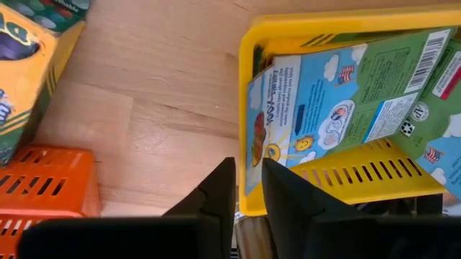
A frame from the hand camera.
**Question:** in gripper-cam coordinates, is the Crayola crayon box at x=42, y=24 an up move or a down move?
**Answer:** up

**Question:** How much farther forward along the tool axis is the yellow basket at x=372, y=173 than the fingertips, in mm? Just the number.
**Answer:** 36

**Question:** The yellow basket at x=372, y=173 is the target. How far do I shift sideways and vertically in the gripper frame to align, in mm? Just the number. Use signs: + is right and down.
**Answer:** [83, 26]

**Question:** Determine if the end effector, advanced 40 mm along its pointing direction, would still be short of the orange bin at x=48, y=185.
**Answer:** no

